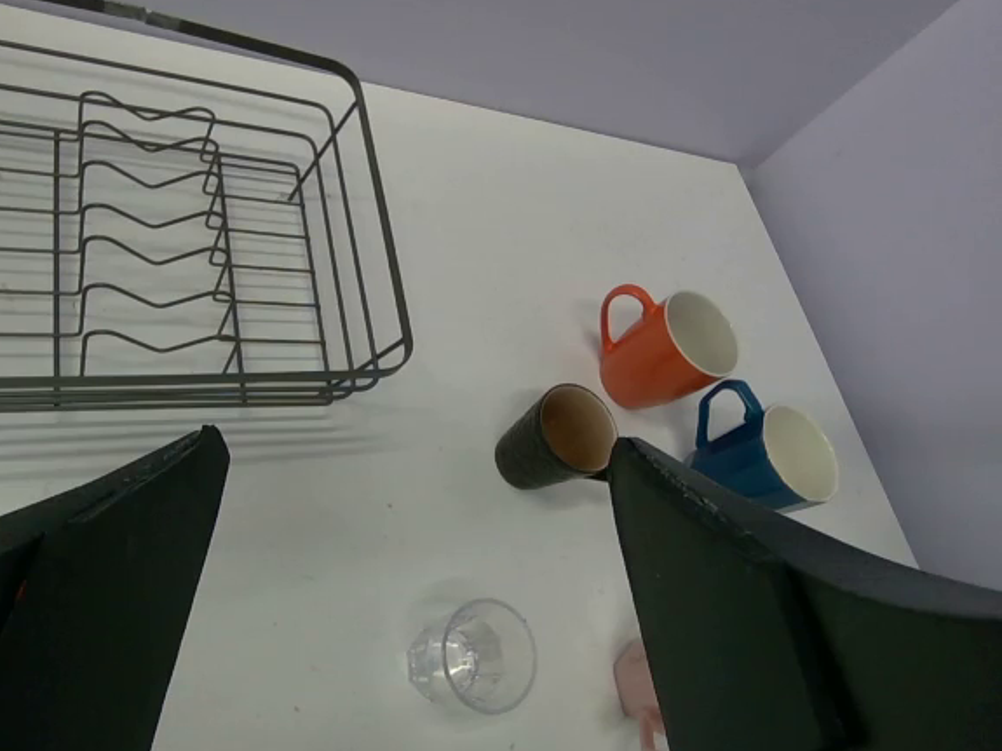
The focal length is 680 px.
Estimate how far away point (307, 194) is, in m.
0.57
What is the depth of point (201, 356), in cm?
47.1
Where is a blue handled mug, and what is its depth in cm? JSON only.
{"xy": [776, 459], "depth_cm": 53.1}
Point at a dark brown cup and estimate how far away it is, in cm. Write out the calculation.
Position in the image: (561, 441)
Edges: (520, 486), (604, 403)
Span in pixels = sqrt((604 - 520)**2 + (486 - 403)**2) = 118 px
True span ~ 9.0 cm
Distance = focal length * true span / span in pixels = 680 * 9.0 / 118 = 51.9 cm
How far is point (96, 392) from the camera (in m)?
0.41
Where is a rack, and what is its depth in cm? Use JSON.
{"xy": [121, 234], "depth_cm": 48.1}
